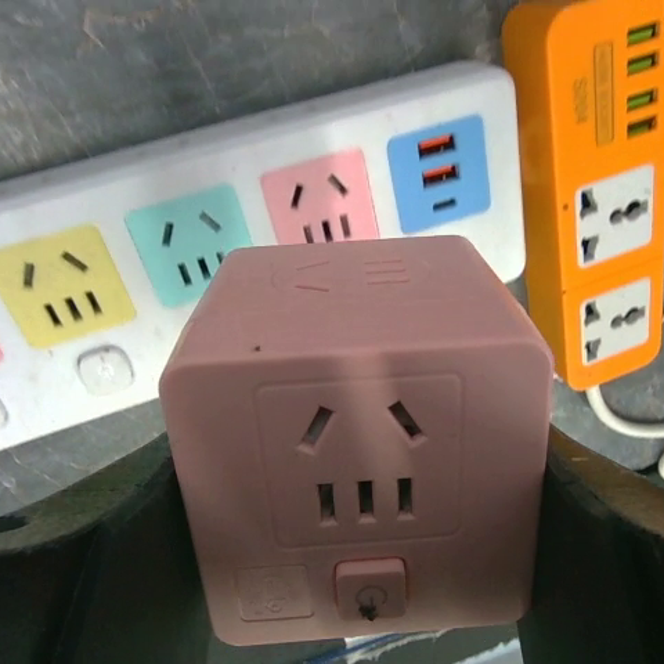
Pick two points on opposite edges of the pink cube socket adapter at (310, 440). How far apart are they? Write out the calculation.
True size ≈ 5.9 cm
Edges: (172, 452), (548, 422)
Size in the image = √((548 - 172)² + (452 - 422)²) = 377 px
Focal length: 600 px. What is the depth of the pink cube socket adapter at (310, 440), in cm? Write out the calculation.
Depth = focal length · true size / size in the image = 600 · 5.9 / 377 = 9.4 cm
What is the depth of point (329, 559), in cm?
10.0
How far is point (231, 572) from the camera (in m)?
0.100
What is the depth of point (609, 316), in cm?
25.4
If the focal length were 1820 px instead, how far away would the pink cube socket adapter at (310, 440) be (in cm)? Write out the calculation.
Depth = focal length · true size / size in the image = 1820 · 5.9 / 377 = 28.5 cm
